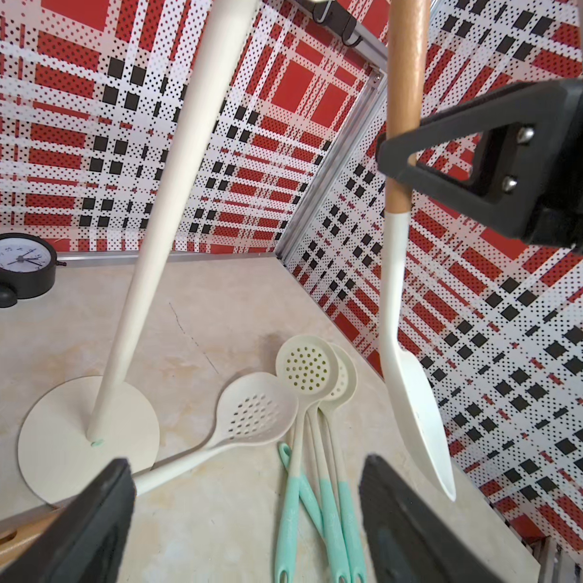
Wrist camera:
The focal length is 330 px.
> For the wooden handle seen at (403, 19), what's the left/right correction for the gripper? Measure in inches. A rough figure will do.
3 inches right
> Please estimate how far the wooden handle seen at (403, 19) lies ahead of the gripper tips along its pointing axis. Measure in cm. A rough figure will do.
13 centimetres
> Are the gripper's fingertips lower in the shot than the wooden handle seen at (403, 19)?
yes
